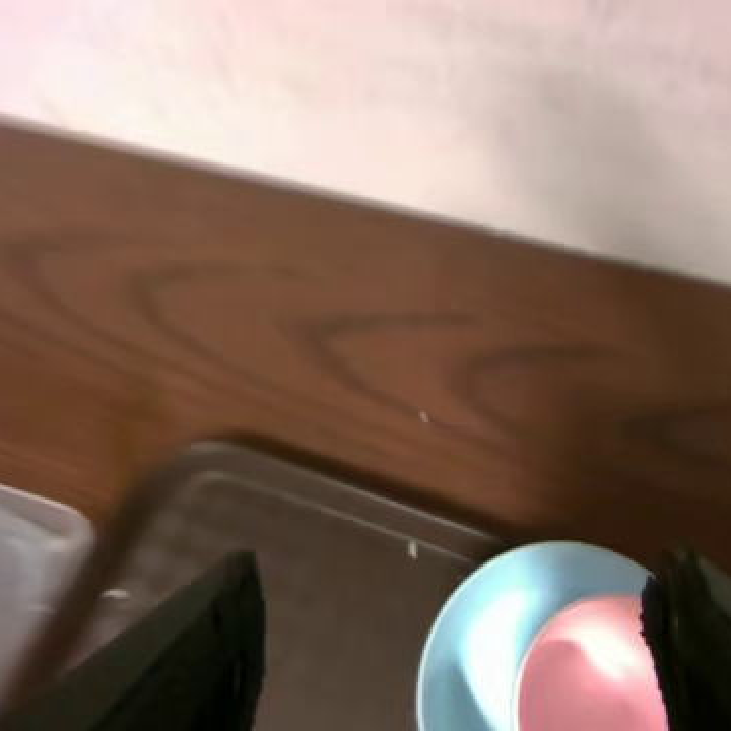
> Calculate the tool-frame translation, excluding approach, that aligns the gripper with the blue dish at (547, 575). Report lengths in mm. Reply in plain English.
It's 43 millimetres right and 131 millimetres down.
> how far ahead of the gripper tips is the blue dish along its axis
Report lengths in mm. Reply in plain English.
149 millimetres from the fingertips.
